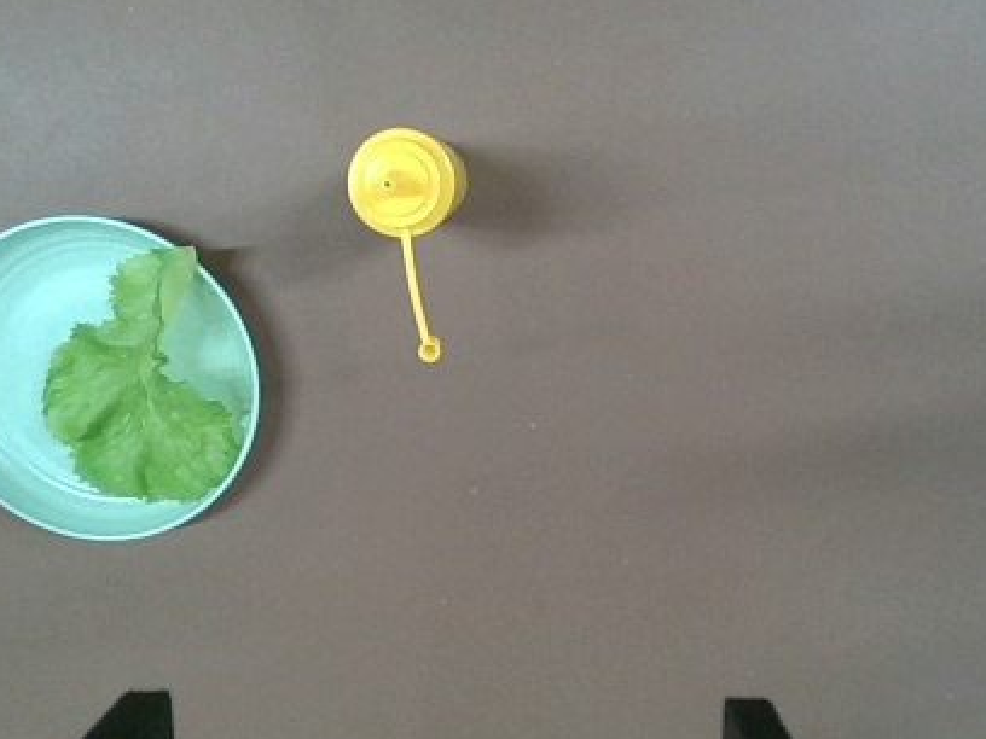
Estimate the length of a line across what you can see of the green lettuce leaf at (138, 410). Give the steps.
Physical size ≈ 12.4 cm
Endpoints: (111, 300), (160, 497)
Size in the image = √((160 - 111)² + (497 - 300)²) = 203 px
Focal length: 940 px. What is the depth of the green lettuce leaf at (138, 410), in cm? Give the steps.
Depth = focal length × physical size / size in the image = 940 × 12.4 / 203 = 57.4 cm
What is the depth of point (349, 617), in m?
0.614
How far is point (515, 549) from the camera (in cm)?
60.3
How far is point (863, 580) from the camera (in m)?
0.608
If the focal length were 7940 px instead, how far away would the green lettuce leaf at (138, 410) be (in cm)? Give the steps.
Depth = focal length × physical size / size in the image = 7940 × 12.4 / 203 = 485.0 cm
